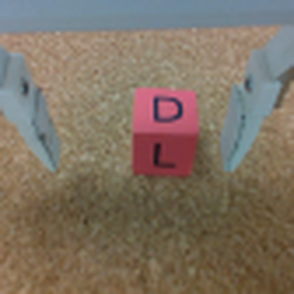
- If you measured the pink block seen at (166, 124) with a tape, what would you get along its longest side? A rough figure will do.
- 2 in
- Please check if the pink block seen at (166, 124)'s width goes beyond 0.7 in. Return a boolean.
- true
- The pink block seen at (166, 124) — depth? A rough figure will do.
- 7 in
